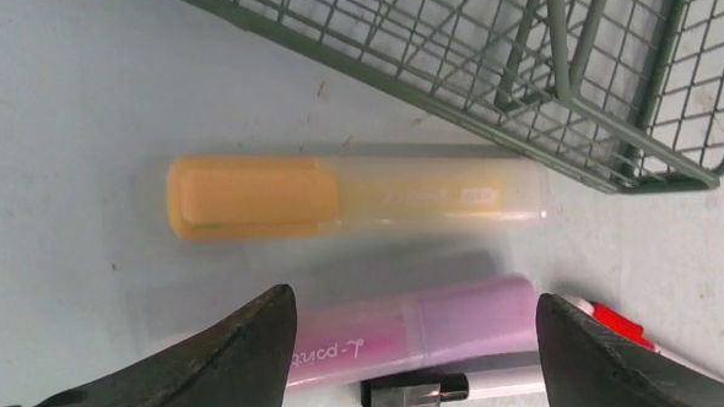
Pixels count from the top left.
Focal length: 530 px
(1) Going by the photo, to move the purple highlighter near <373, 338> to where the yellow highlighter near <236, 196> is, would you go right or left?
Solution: left
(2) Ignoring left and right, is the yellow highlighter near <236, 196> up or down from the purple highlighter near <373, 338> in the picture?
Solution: up
